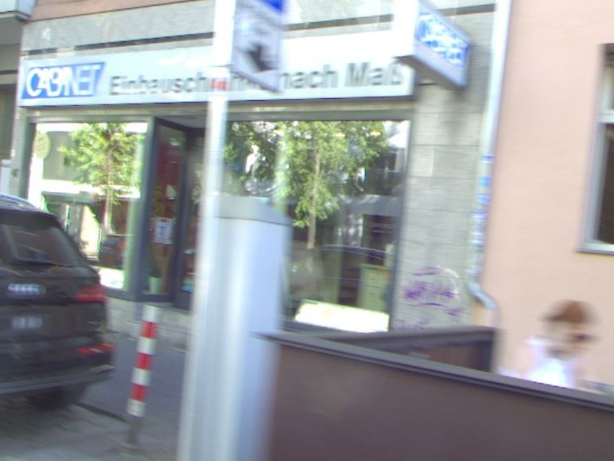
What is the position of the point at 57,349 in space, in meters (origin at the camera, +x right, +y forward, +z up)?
(-1.64, 4.76, -0.76)

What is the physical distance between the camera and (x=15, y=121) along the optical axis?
11.2 m

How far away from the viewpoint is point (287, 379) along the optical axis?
7.25 meters

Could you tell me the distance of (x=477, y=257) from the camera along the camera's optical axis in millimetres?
6304

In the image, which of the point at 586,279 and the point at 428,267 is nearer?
the point at 586,279

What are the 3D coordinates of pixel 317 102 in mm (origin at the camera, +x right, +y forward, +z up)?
(136, 7740, 1341)

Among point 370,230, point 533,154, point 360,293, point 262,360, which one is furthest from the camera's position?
point 370,230

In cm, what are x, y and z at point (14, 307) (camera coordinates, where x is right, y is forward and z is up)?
(-184, 460, -48)

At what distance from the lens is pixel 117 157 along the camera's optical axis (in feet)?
37.7

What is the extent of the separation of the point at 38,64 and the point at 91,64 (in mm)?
1204

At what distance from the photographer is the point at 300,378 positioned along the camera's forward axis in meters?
7.35

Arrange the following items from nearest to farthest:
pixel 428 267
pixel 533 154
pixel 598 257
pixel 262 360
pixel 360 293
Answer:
pixel 262 360 → pixel 598 257 → pixel 533 154 → pixel 428 267 → pixel 360 293

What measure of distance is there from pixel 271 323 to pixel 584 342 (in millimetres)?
1742

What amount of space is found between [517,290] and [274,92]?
3.12 m

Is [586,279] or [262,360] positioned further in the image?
[586,279]

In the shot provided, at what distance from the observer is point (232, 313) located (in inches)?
153

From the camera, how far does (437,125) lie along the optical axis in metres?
6.80

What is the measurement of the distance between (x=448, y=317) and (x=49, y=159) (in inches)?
295

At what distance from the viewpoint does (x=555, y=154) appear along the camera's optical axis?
6.06 metres

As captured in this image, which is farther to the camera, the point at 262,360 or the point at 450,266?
the point at 450,266

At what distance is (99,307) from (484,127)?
3.72 m

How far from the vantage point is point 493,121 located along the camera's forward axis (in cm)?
635

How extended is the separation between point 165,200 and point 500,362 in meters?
9.29
